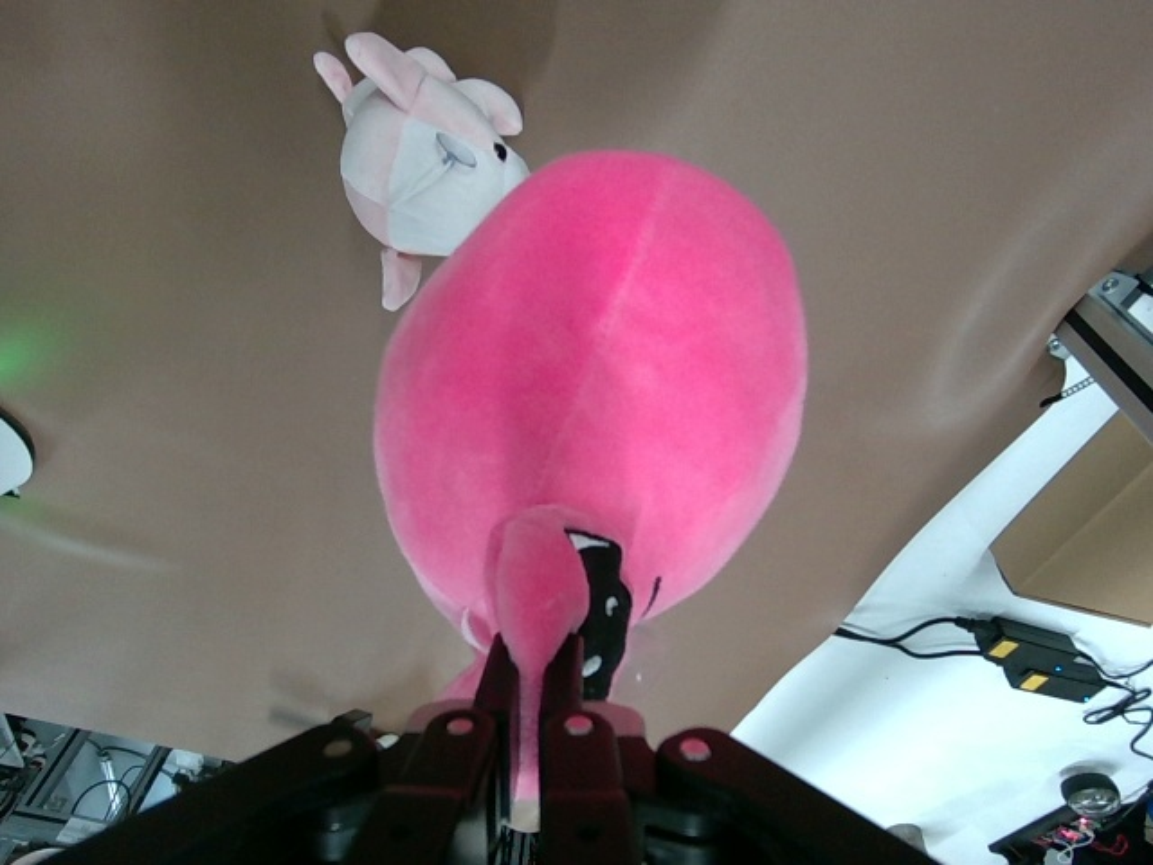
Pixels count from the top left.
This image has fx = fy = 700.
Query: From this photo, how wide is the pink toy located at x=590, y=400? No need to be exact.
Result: Approx. 160 mm.
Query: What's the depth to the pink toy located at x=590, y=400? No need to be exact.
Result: Approx. 185 mm.
